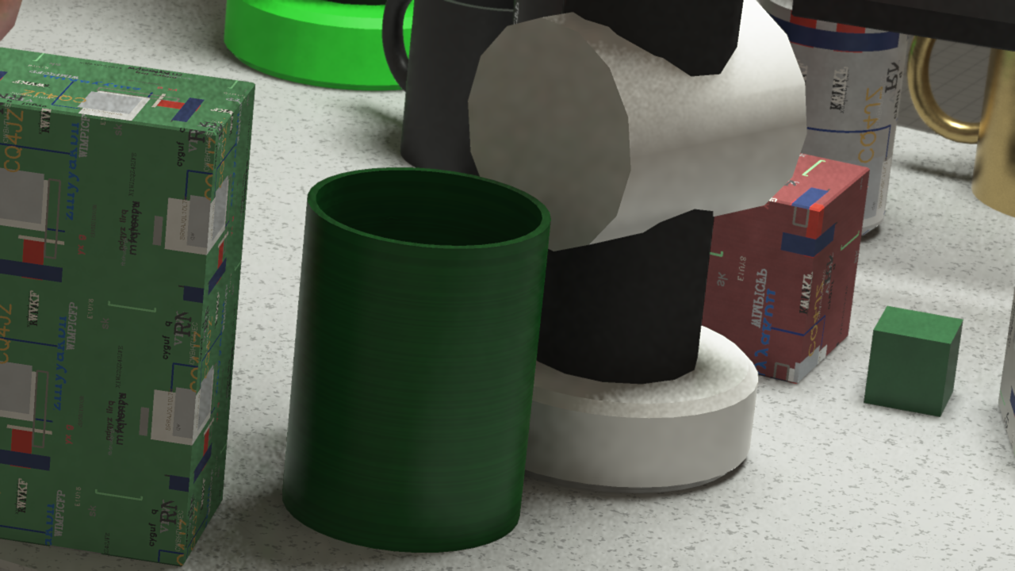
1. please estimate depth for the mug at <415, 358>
roughly 1.46 m
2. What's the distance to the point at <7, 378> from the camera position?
roughly 1.44 m
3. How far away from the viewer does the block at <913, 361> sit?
roughly 1.65 m
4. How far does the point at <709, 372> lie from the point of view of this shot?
roughly 1.58 m
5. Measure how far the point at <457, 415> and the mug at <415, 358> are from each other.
roughly 0.03 m
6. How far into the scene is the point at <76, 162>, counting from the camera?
roughly 1.41 m
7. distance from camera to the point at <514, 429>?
roughly 1.49 m
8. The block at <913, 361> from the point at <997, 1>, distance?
roughly 0.18 m
